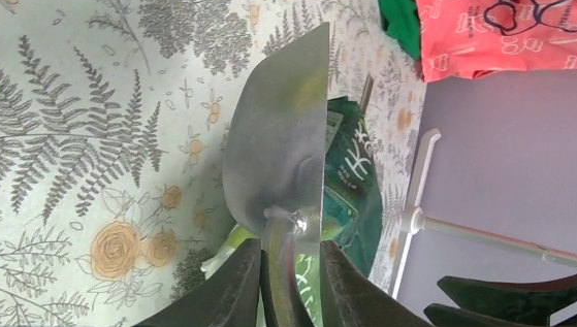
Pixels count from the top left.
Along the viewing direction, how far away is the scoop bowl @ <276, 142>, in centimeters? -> Around 16.0cm
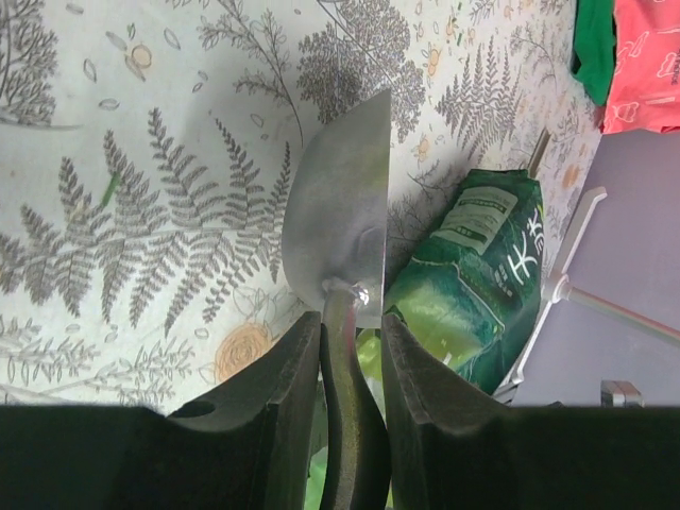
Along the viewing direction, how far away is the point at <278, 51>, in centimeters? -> Around 21.4cm
